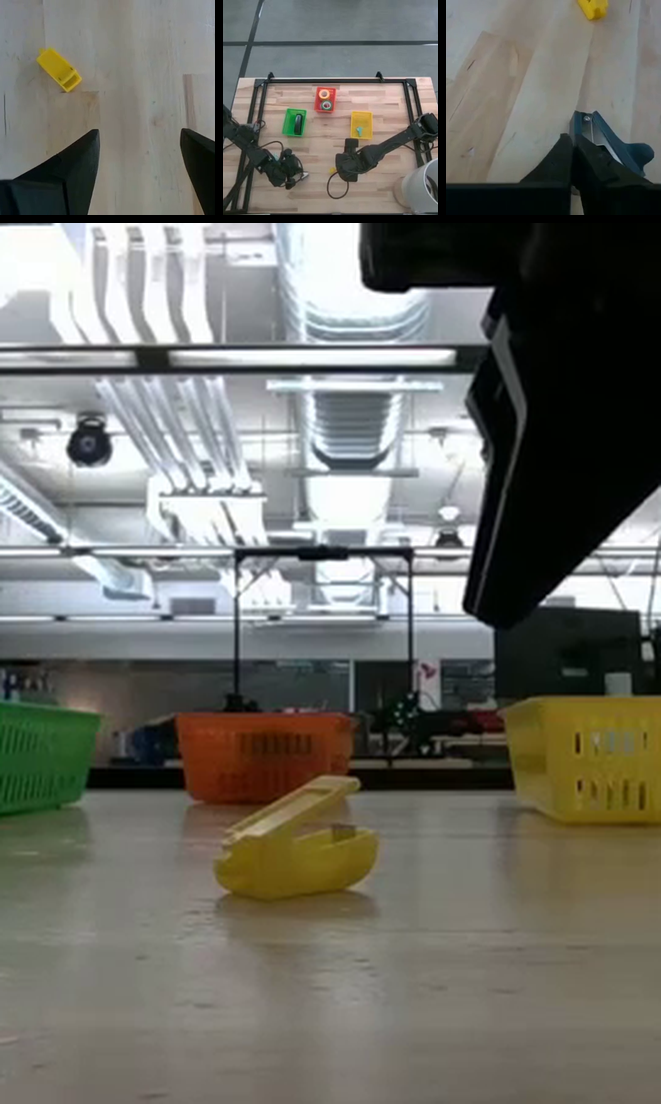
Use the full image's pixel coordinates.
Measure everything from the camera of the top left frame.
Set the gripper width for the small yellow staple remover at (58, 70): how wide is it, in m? 0.018 m
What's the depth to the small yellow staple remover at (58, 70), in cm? 15.3 cm
